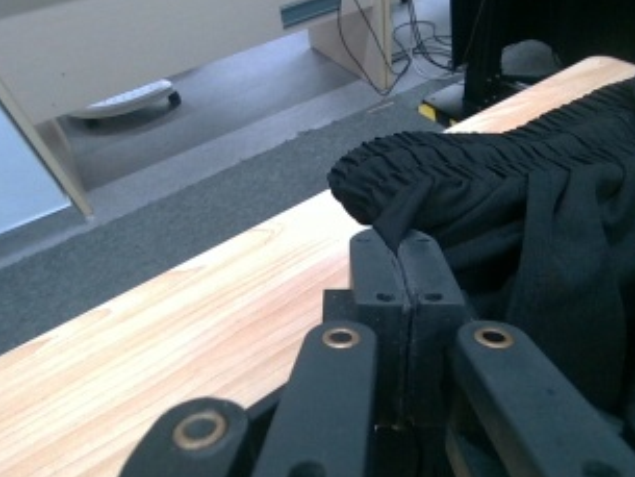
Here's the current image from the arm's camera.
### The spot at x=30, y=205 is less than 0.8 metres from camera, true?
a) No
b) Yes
a) No

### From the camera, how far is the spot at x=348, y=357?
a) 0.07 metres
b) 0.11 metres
a) 0.07 metres

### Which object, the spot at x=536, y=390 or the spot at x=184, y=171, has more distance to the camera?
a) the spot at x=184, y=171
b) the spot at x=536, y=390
a) the spot at x=184, y=171

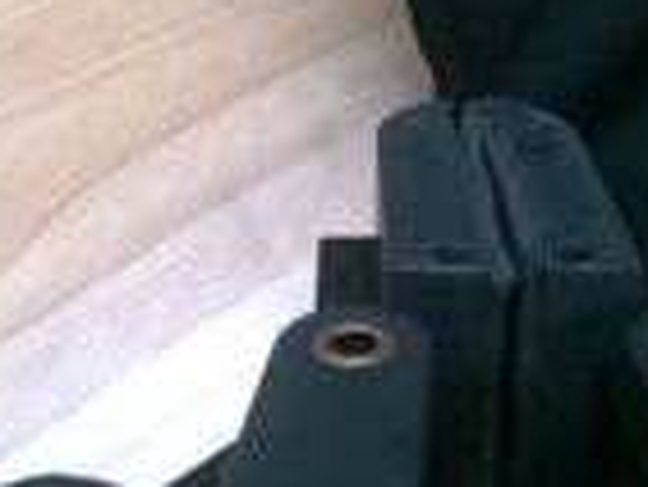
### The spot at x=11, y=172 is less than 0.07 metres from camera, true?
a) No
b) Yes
a) No

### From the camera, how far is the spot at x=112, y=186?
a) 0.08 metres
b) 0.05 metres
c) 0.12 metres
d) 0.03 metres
c) 0.12 metres

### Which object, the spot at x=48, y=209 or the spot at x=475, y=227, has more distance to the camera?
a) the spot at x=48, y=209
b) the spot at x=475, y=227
a) the spot at x=48, y=209

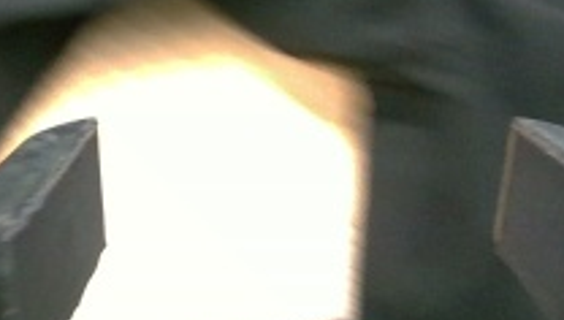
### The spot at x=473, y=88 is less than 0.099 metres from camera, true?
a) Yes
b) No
b) No

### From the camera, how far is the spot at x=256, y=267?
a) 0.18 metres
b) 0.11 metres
a) 0.18 metres

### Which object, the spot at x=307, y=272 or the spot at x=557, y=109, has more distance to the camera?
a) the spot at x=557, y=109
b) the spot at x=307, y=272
a) the spot at x=557, y=109

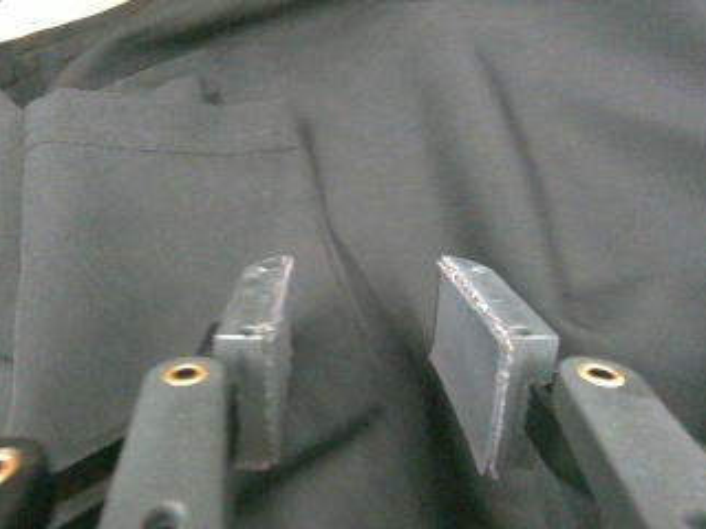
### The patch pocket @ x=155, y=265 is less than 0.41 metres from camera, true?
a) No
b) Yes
b) Yes

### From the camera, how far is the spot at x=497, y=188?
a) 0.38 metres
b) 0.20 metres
b) 0.20 metres

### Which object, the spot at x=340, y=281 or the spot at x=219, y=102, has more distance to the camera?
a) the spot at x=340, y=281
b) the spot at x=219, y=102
b) the spot at x=219, y=102

